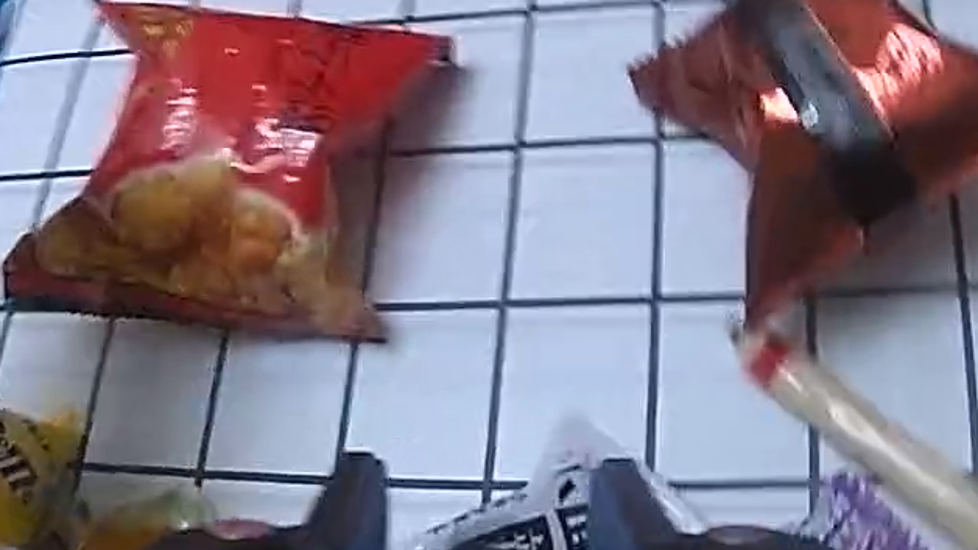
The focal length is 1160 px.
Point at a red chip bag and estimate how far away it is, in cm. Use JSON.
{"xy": [206, 215], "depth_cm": 27.0}
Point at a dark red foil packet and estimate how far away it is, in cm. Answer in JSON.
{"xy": [855, 117], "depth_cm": 23.7}
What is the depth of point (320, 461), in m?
0.283
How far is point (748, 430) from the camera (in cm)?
26.2
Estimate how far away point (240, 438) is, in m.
0.290
